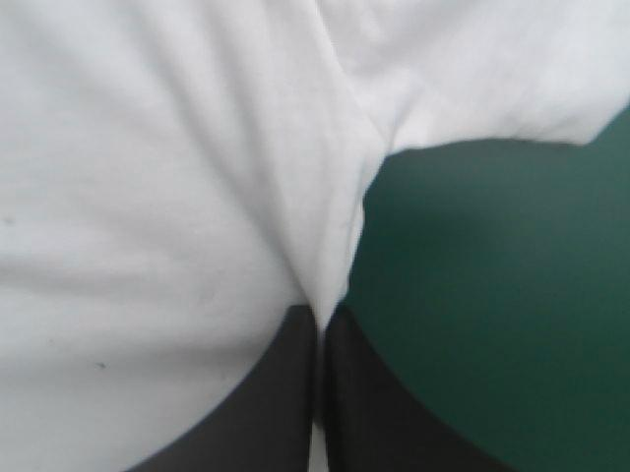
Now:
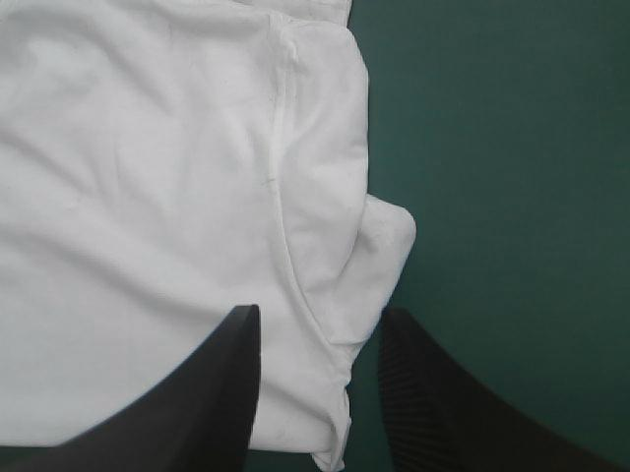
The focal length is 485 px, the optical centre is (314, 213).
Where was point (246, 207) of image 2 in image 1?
out of view
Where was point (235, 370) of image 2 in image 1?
on the gripper
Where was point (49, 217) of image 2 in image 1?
out of view
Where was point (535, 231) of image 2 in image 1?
out of view
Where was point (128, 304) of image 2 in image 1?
out of view
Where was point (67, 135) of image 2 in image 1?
out of view
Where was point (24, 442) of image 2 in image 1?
out of view
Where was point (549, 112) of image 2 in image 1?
out of view
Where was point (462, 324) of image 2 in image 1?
out of view
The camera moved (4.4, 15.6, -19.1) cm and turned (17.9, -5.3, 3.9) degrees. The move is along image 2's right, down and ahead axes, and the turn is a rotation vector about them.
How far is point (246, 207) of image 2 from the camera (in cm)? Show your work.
In image 1: out of view, so can't triangulate
Depth ≈ 32.5 cm
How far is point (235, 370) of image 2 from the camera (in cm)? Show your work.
In image 1: it moves with the camera, so can't triangulate
Depth ≈ 9.3 cm
